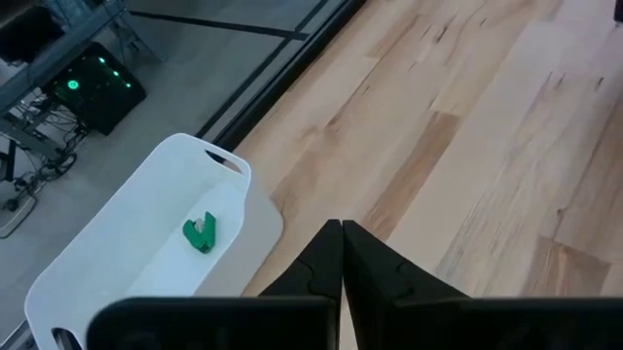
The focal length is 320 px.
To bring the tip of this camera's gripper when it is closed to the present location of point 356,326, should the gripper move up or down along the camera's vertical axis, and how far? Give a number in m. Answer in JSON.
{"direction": "down", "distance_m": 0.021}

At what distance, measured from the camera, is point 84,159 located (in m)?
2.325

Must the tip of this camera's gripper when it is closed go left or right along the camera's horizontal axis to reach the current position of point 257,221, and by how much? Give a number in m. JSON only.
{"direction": "left", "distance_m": 0.057}

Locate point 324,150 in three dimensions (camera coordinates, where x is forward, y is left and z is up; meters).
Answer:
(0.341, -0.012, 0.030)

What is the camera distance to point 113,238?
0.298 m

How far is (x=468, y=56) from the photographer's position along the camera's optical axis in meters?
0.340

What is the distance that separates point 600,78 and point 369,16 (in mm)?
287

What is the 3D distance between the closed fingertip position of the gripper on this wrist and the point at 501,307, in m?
0.075

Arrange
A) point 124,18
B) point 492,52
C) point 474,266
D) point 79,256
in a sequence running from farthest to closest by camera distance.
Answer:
point 124,18 > point 492,52 > point 79,256 > point 474,266

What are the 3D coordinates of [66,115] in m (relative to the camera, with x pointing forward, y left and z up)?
(2.401, 1.901, 0.485)

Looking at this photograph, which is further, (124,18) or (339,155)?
(124,18)

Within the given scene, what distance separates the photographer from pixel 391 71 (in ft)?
1.215

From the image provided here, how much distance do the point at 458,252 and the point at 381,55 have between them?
263mm

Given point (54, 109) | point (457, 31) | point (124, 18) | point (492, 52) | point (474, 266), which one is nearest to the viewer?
point (474, 266)

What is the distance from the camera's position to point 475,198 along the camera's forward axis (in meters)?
0.254

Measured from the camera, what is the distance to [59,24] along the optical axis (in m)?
2.612

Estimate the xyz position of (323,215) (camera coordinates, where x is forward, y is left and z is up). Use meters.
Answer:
(0.297, -0.009, -0.035)

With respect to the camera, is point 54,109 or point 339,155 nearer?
point 339,155

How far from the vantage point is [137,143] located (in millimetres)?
2184

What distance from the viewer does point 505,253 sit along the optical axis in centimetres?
22.4

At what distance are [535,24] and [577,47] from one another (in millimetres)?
53

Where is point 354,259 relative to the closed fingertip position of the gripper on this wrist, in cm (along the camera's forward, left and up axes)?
(-2.7, -0.1, -0.2)

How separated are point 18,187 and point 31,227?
567mm

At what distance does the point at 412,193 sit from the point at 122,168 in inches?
89.28

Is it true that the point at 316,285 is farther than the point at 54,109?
No

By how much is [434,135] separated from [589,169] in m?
0.118

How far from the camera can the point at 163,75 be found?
261.1 centimetres
